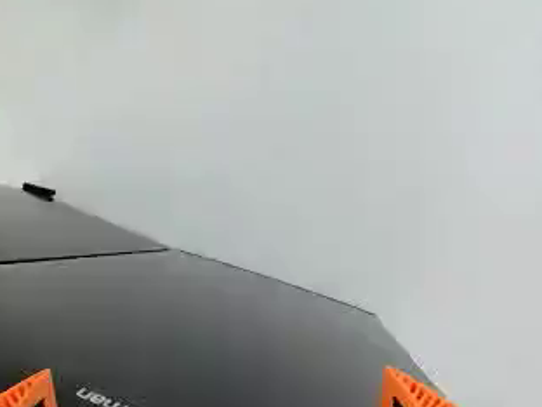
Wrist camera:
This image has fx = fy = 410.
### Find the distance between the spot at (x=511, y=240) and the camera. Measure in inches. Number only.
35.0

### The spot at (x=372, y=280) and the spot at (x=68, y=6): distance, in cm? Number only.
94.7

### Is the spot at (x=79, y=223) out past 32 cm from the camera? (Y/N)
Y

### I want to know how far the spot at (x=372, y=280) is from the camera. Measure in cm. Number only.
90.3

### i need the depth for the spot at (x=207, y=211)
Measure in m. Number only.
0.954

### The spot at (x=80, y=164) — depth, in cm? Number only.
99.8

